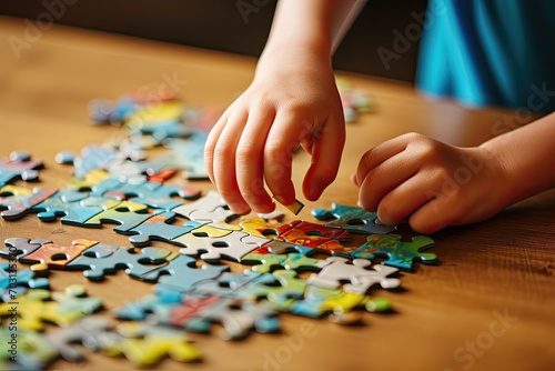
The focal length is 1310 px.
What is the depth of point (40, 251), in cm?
61.2
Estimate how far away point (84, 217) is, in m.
0.649
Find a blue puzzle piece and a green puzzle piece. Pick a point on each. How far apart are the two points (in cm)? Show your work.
Blue puzzle piece: pixel (118, 260), depth ≈ 60.3 cm
Green puzzle piece: pixel (396, 250), depth ≈ 62.8 cm
Gap across the image ≈ 13.1 cm
Depth gap = 62.8 − 60.3 = 2.5 cm
Straight-line distance = √(gap across the image² + depth gap²) = √(13.1² + 2.5²) = 13.3 cm
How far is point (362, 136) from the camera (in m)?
0.784
